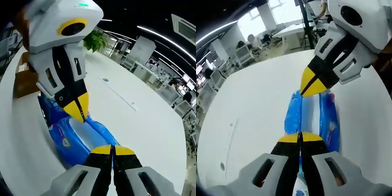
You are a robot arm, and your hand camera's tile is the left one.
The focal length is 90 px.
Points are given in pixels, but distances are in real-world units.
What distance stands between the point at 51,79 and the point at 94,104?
228 mm

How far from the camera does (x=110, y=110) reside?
31.8 cm

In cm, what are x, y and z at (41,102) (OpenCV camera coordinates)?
(-17.8, 0.9, 22.7)

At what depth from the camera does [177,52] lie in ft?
8.87

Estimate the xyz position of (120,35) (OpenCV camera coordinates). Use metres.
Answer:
(1.357, -4.638, 4.937)

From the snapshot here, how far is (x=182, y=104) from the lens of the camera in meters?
1.38

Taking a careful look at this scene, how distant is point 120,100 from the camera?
395mm

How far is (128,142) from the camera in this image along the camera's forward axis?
226 mm

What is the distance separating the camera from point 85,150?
0.11m

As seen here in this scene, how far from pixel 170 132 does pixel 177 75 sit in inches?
256.26

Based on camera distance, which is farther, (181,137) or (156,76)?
(156,76)

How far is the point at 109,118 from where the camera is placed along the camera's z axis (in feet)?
0.93

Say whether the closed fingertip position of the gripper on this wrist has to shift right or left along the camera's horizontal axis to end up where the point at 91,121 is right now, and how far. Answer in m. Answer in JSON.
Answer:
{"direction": "left", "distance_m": 0.045}

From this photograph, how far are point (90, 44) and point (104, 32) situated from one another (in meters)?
6.71

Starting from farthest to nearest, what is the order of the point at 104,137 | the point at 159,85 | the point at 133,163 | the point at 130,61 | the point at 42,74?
the point at 159,85
the point at 130,61
the point at 104,137
the point at 42,74
the point at 133,163

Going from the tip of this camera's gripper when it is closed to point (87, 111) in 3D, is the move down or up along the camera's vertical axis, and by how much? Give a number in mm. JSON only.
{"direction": "up", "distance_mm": 43}

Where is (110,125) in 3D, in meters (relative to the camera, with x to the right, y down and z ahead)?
(0.040, 0.087, 0.263)

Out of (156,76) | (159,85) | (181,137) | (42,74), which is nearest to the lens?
(42,74)

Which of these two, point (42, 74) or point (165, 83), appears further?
point (165, 83)

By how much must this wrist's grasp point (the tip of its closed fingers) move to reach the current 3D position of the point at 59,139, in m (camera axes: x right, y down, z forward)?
(-0.102, 0.003, 0.005)

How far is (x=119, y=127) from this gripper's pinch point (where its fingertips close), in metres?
0.15

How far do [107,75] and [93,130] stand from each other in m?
0.49

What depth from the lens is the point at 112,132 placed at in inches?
9.57

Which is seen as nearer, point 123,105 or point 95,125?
point 95,125

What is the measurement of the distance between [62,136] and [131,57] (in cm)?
347.1

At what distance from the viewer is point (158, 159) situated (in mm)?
189

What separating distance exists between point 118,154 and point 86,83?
14.16 inches
